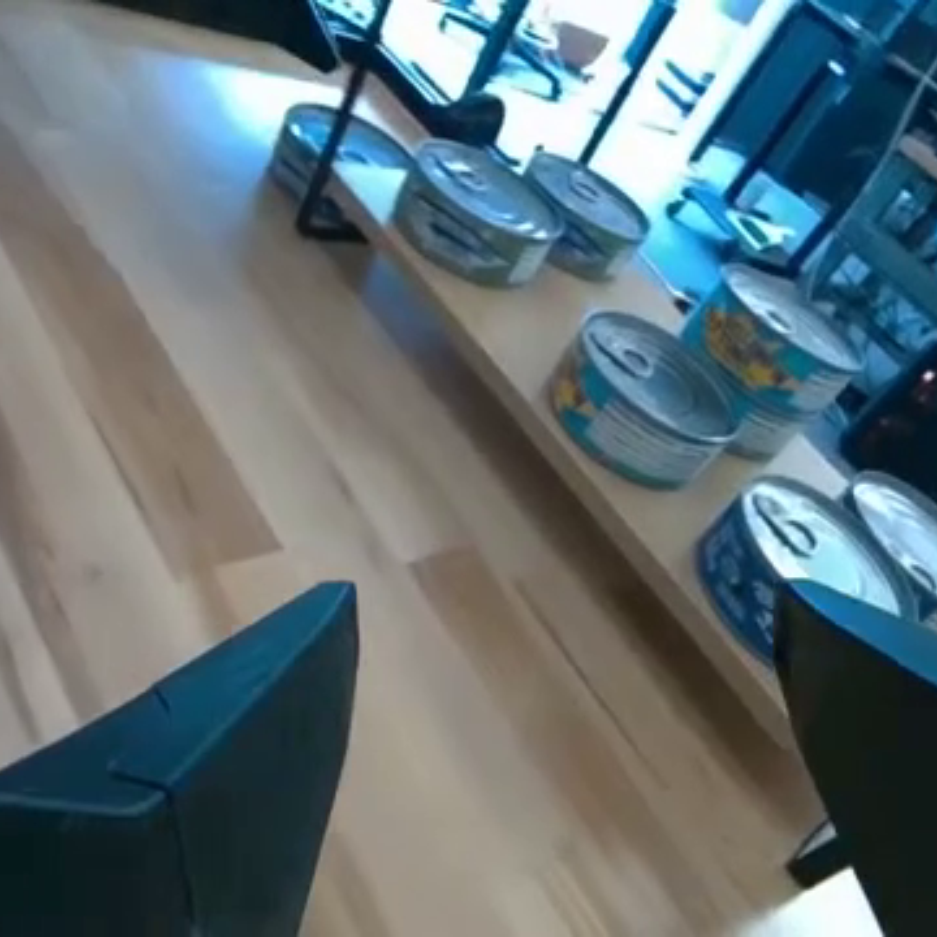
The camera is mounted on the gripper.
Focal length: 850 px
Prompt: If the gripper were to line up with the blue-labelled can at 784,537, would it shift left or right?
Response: Right

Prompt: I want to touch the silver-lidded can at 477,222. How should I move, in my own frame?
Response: Left 21 mm; up 24 mm; forward 331 mm

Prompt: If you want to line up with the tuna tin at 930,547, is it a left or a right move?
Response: Right

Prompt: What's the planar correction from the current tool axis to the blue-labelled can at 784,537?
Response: Right 104 mm; down 88 mm

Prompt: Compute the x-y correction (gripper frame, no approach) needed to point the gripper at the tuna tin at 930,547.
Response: Right 192 mm; down 117 mm

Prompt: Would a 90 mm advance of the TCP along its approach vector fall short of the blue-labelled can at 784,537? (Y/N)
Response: Y

